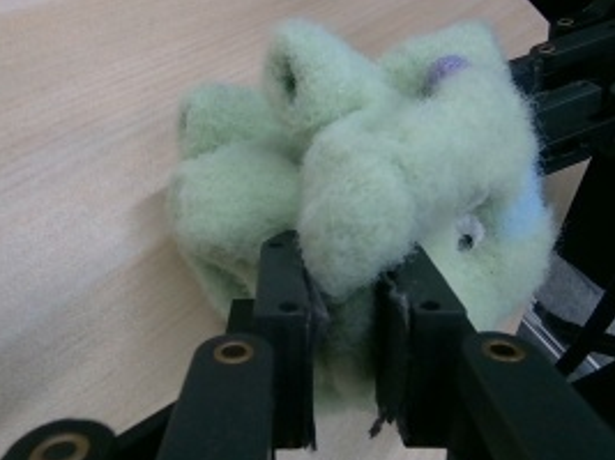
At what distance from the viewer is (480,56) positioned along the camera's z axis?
0.11 meters

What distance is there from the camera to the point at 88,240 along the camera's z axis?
0.13 meters

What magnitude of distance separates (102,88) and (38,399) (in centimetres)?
9.1

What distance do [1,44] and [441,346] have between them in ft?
0.47

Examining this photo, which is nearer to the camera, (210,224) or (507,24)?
(210,224)

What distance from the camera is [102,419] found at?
10.9 centimetres

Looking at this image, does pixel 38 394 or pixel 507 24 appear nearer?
pixel 38 394

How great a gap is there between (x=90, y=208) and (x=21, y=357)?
1.63 inches

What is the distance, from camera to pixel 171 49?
6.71 inches

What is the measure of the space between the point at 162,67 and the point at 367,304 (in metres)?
0.12

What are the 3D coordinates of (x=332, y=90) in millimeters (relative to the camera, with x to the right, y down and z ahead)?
(4, -24, 87)

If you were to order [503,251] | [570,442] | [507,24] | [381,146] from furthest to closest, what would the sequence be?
[507,24]
[503,251]
[381,146]
[570,442]

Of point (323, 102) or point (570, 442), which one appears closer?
point (570, 442)

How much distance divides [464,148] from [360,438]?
0.09m

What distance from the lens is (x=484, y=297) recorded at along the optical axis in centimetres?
10.2

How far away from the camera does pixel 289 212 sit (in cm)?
9.0

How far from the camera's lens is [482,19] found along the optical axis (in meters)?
0.32

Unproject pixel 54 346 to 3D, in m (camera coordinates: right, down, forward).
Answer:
(-0.057, 0.026, 0.111)

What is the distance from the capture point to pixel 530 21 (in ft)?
1.17

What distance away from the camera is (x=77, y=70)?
0.15m

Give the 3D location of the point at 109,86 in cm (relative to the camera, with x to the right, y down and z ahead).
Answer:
(-6.0, -4.4, 15.1)

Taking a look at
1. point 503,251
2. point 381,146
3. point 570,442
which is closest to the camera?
point 570,442

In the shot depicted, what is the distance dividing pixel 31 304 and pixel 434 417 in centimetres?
9.2
